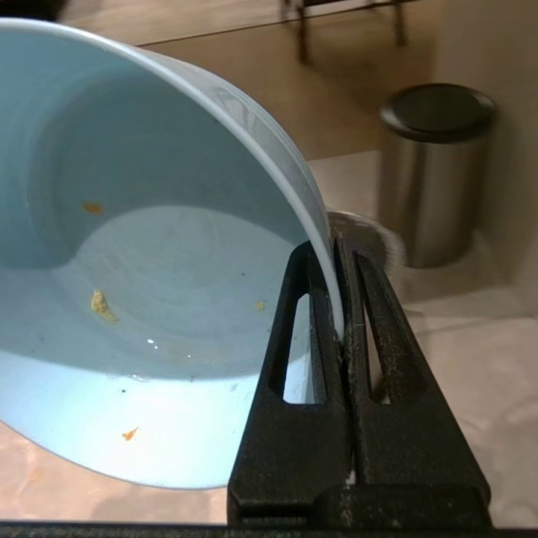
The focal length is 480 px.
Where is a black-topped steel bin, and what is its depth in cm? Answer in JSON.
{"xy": [438, 114], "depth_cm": 86.1}
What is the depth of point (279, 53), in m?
1.854
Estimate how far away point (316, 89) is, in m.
1.625
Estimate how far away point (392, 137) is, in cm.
86.5
